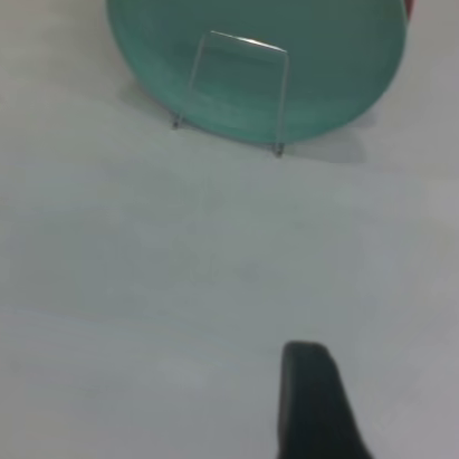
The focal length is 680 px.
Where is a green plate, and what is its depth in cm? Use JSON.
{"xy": [258, 38], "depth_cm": 49.7}
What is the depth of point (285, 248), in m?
0.49
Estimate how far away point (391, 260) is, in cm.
48.7
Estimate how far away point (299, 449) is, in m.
0.09
